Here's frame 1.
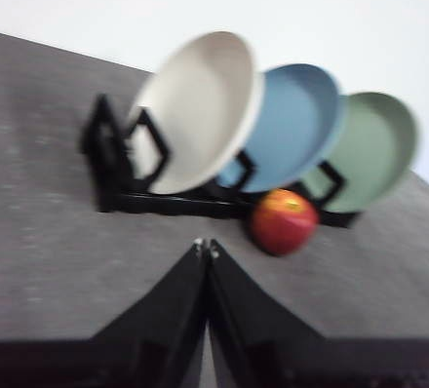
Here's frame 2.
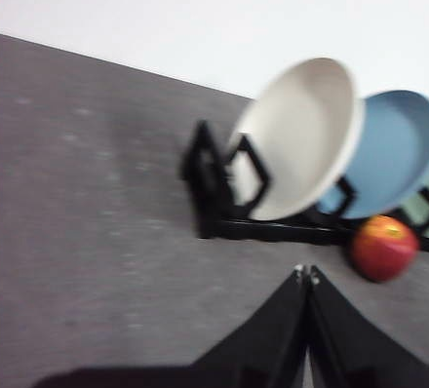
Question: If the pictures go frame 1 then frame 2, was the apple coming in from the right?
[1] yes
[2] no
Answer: 2

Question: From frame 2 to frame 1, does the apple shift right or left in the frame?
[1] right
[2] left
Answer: 2

